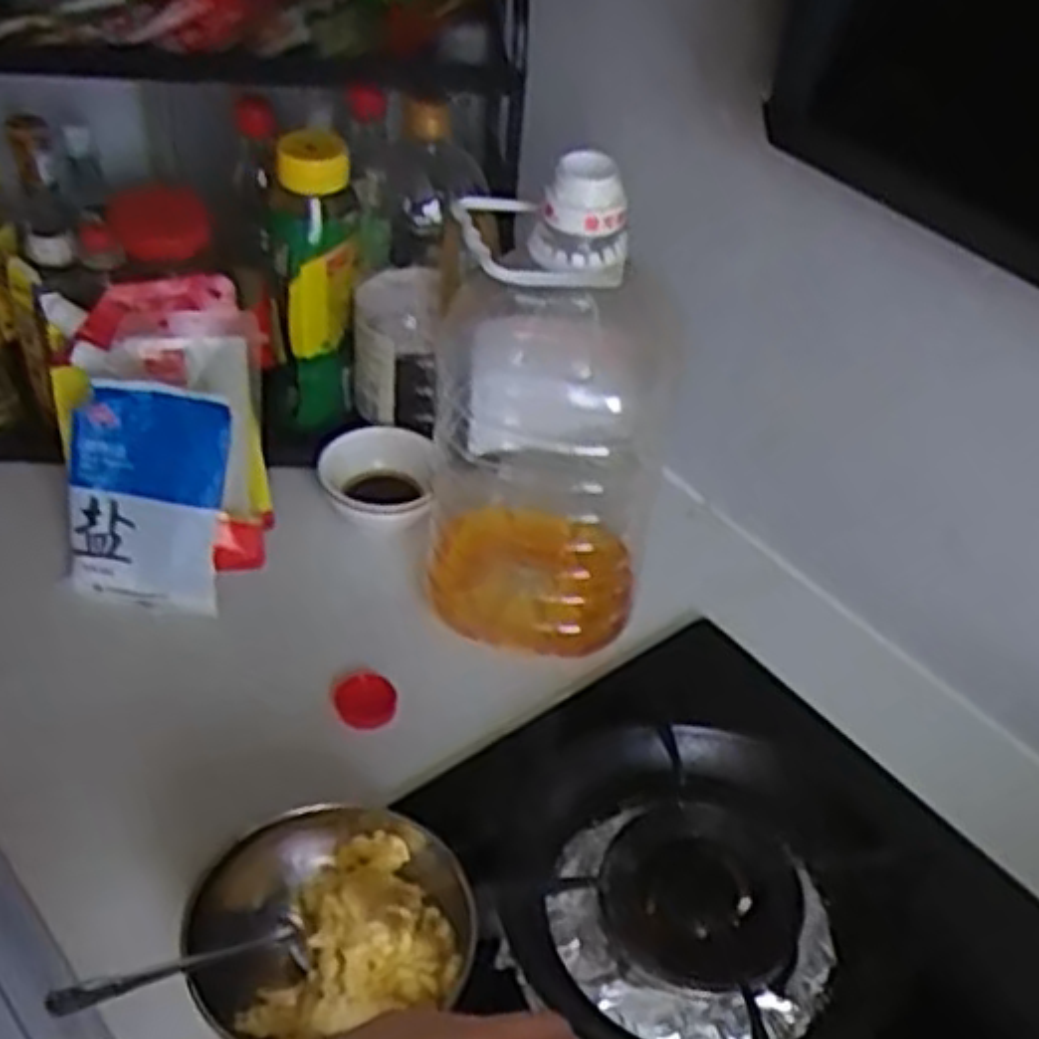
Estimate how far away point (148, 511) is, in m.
0.853
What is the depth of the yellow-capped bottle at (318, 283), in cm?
96.8
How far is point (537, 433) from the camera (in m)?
0.722
